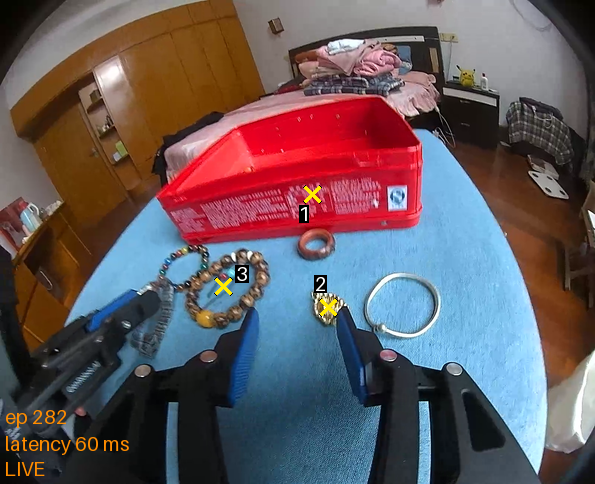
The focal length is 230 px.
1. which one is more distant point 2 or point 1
Point 1
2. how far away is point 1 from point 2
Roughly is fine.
3 inches
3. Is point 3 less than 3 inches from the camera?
No
